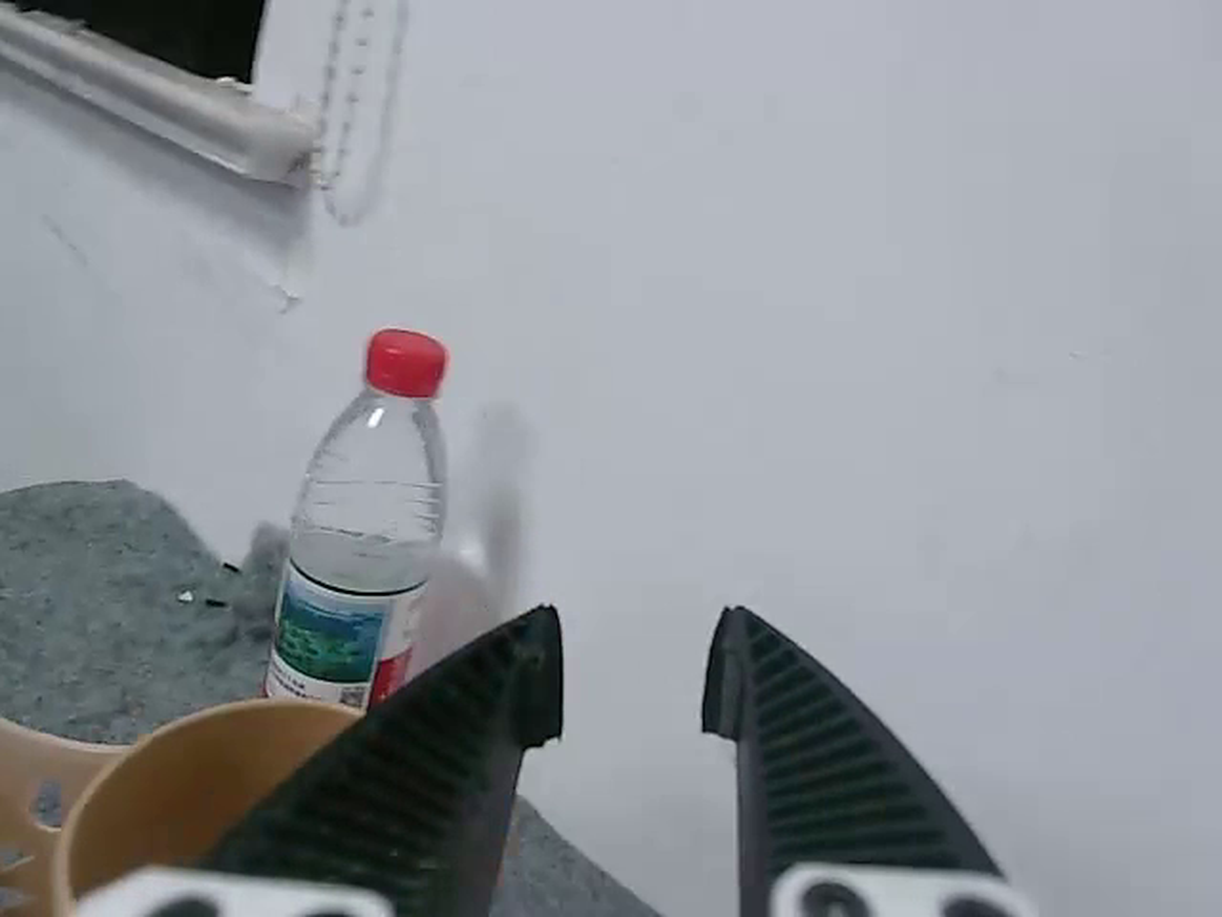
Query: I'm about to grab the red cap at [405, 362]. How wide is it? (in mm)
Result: about 29mm
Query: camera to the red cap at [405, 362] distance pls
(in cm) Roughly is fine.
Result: about 32cm
